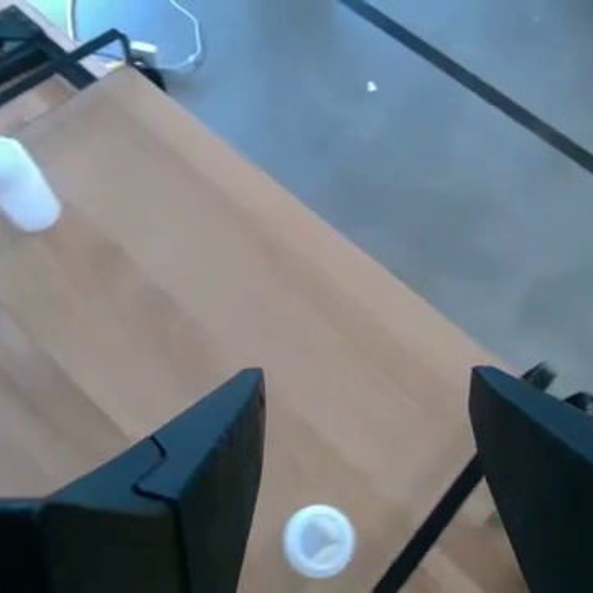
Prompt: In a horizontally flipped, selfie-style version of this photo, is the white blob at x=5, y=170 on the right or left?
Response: Right.

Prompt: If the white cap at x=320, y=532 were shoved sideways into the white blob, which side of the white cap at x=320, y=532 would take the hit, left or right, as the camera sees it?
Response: Left.

